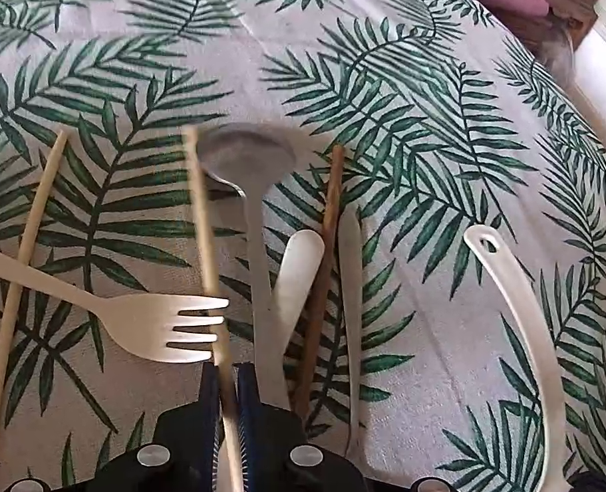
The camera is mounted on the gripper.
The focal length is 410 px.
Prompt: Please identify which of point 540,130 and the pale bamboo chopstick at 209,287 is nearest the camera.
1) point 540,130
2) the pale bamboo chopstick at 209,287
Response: 2

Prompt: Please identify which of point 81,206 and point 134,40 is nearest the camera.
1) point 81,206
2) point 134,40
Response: 1

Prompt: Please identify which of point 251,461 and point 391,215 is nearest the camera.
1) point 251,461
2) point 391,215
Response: 1

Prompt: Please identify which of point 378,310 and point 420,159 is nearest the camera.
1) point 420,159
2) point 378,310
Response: 2

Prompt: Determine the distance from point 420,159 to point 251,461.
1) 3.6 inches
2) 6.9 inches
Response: 2

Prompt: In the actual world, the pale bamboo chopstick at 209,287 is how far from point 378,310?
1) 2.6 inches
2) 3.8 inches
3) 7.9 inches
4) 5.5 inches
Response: 1

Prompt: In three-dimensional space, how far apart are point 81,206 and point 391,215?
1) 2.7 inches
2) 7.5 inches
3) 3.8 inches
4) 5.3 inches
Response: 4

